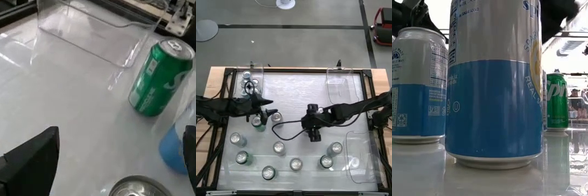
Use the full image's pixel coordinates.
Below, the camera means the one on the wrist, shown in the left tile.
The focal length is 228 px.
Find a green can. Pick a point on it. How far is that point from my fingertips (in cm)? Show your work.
Where the fingertips would meet: at (122, 139), depth ~ 11.0 cm
Green can: at (160, 77), depth ~ 32.8 cm
Ahead = object depth - fingertip depth = 32.8 - 11.0 = 21.8 cm
Right of the fingertips ~ 7.5 cm
Down from the fingertips ~ -5.1 cm
Straight-line distance = sqrt(ahead**2 + right**2 + down**2) = sqrt(21.8**2 + 7.5**2 + (-5.1)**2) = 23.6 cm
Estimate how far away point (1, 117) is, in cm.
32.1
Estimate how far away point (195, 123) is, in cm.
26.6
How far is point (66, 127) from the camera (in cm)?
33.6
